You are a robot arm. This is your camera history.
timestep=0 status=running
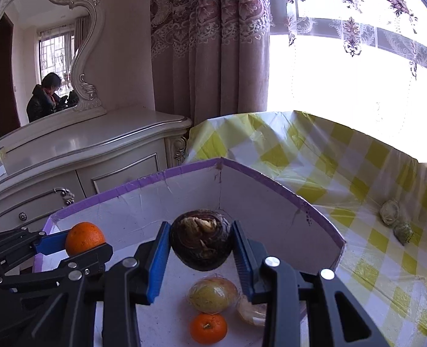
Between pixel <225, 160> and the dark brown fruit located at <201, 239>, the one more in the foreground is the dark brown fruit located at <201, 239>.
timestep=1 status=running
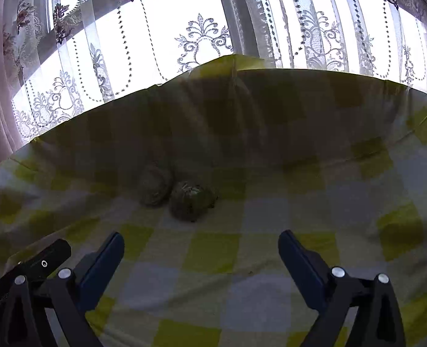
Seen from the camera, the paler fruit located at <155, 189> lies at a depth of 27.3 cm.
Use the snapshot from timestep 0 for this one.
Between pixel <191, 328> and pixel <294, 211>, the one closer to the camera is pixel <191, 328>.
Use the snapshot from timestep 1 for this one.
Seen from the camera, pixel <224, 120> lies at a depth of 27.0 cm.
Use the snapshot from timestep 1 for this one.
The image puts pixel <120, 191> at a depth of 31.1 cm.
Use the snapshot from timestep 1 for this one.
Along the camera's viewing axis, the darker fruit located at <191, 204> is 23.1 cm out.
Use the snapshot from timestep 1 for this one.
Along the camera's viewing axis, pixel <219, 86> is 25.0 cm out.
